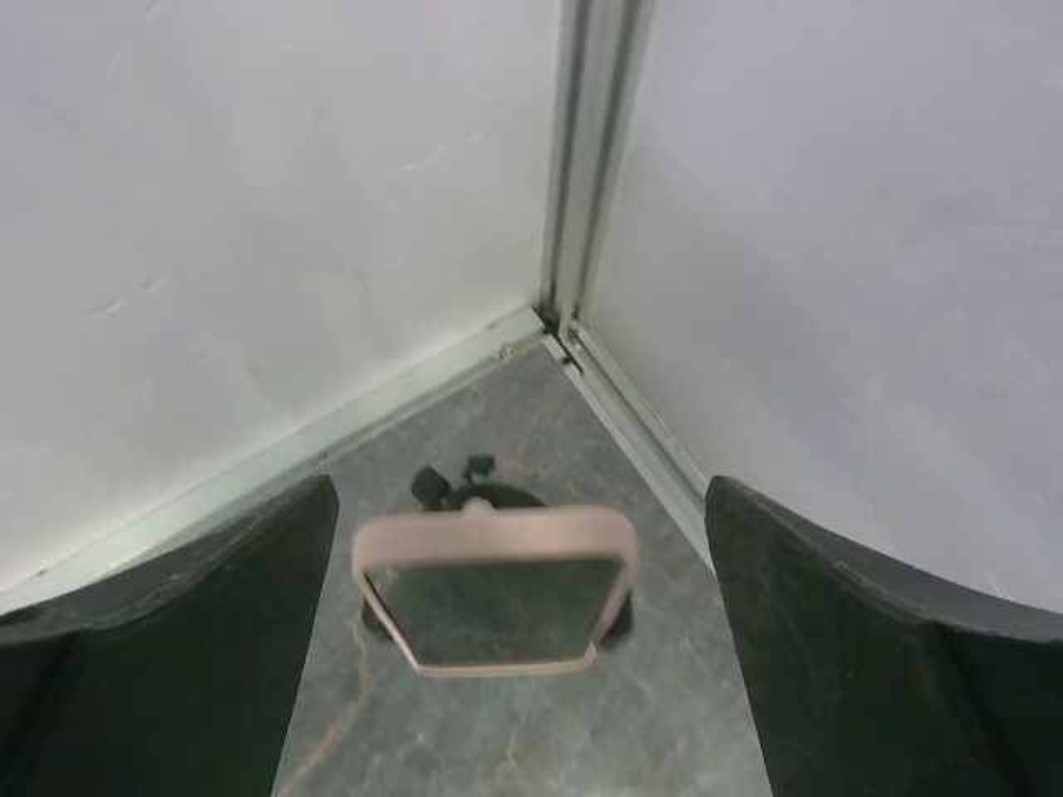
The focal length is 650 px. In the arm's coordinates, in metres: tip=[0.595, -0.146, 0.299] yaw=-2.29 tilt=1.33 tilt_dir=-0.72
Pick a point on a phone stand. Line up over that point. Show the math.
Phone stand: pixel (495, 535)
Going straight down, the gripper lands at: (519, 515)
Gap right in the picture ≈ -0.006 m
Gap up in the picture ≈ -0.005 m
Picture right, in the arm's axes = (cos(yaw), sin(yaw)) = (cos(-2.29), sin(-2.29)) = (-0.659, -0.752)
Picture up, in the arm's axes = (-sin(yaw), cos(yaw)) = (0.752, -0.659)
Move = gap right × picture right + gap up × picture up = -0.006 × (-0.659, -0.752) + (-0.005) × (0.752, -0.659) = (0.000, 0.008) m
New position = tip + move = (0.595, -0.146) + (0.000, 0.008) = (0.595, -0.138) m
Distance to move = √(0.000² + 0.008²) = 0.008 m
Already lined up (within 0.02 m)? 0.008 < 0.02, so yes
